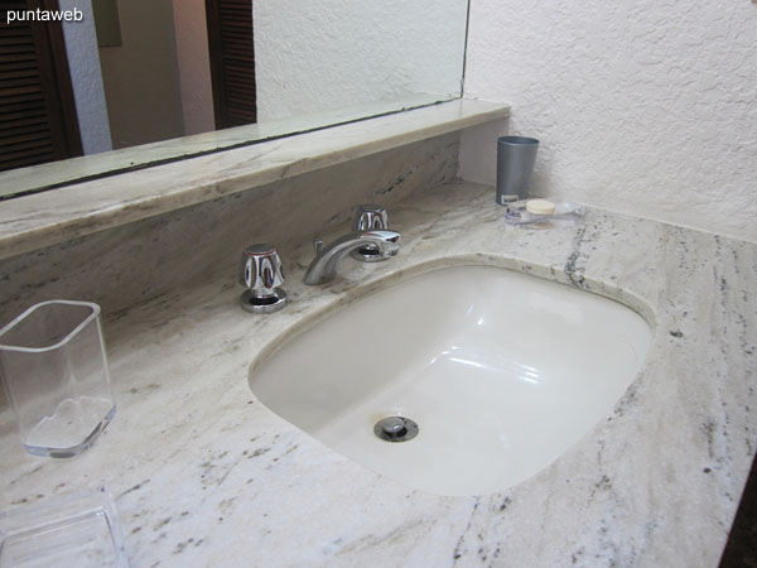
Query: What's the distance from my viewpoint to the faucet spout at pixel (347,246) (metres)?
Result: 1.198 m
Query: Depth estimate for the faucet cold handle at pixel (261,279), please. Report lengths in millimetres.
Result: 1143 mm
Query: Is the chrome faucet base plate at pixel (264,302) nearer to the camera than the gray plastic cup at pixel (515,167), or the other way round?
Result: the chrome faucet base plate
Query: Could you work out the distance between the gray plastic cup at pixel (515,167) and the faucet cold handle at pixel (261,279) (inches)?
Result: 19.5 in
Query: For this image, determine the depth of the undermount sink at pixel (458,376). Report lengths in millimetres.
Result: 1310 mm
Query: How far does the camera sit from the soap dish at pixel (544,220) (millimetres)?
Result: 1452 mm
